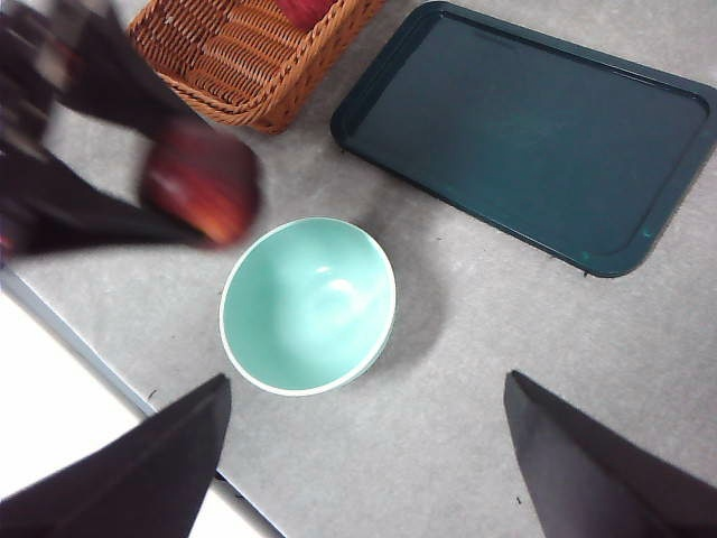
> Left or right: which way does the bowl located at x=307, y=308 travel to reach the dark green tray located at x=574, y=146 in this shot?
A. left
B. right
B
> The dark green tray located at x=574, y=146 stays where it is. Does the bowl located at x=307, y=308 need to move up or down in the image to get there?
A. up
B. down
A
